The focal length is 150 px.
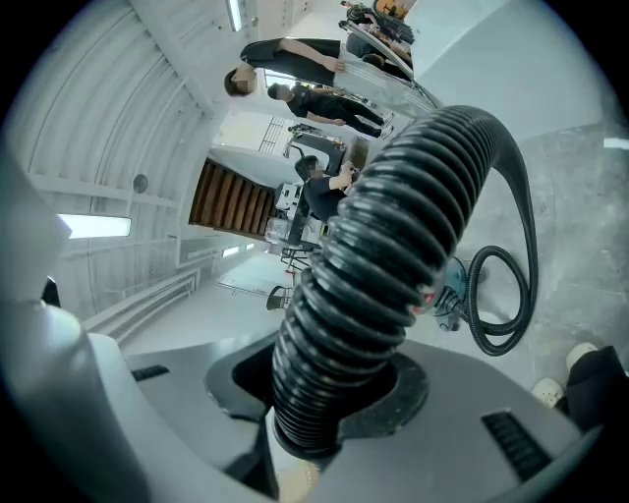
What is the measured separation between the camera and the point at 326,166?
2476 millimetres

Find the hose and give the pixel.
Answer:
(393, 225)

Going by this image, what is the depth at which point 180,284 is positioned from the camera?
2.01m

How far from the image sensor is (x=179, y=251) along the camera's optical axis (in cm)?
188.4

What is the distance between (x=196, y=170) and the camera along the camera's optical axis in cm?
179.8

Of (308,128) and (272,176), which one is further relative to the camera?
(272,176)

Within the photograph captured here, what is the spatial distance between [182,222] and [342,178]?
2518mm

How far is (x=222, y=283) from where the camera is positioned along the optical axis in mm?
3311

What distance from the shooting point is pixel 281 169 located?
243.9 cm

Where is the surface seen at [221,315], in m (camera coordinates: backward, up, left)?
(-2.198, -1.073, 1.647)

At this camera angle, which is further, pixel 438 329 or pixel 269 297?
pixel 269 297

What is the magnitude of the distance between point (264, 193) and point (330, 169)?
6.559ft

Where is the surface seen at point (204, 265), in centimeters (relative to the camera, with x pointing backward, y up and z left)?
(-292.2, -27.6, 256.4)

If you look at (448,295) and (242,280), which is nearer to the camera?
(448,295)

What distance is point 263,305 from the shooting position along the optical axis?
3024mm

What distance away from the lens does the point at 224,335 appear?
5.907ft

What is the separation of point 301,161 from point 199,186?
2214 millimetres

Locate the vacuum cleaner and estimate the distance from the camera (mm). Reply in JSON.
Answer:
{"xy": [454, 282], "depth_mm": 443}

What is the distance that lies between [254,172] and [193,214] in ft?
4.88
